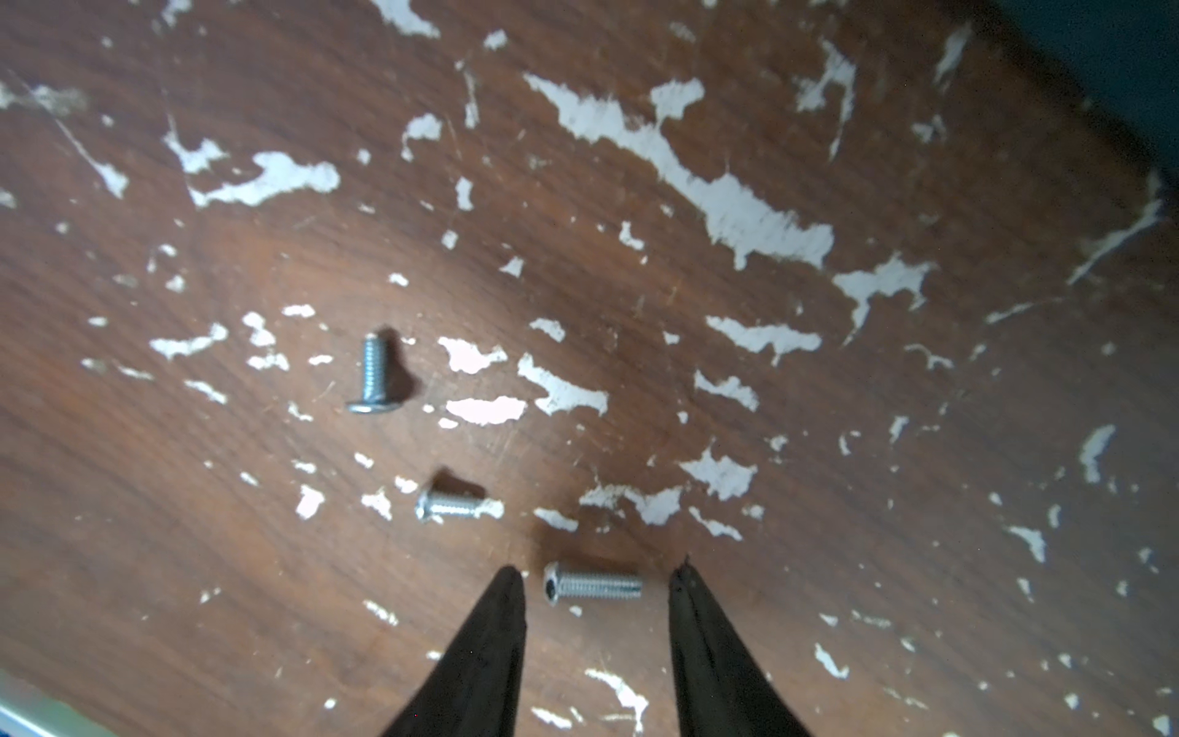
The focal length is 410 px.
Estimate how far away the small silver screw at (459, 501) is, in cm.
9.2
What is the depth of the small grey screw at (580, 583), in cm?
10.1
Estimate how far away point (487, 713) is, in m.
0.077
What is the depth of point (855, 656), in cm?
10.5
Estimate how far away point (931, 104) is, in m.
0.078
